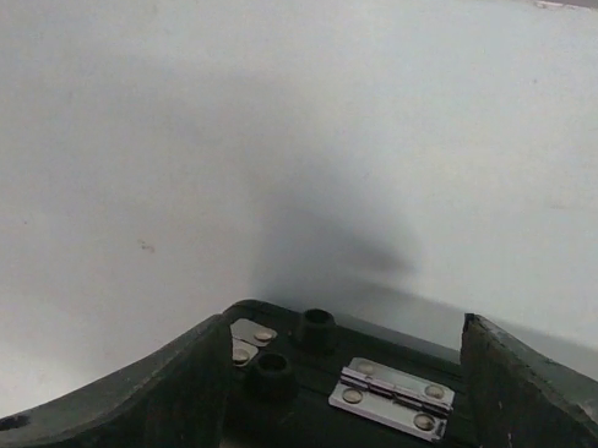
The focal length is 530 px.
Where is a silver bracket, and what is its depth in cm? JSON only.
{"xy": [395, 398], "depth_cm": 14.7}
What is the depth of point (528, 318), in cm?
16.7
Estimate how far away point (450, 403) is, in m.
0.148
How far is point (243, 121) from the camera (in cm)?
17.3
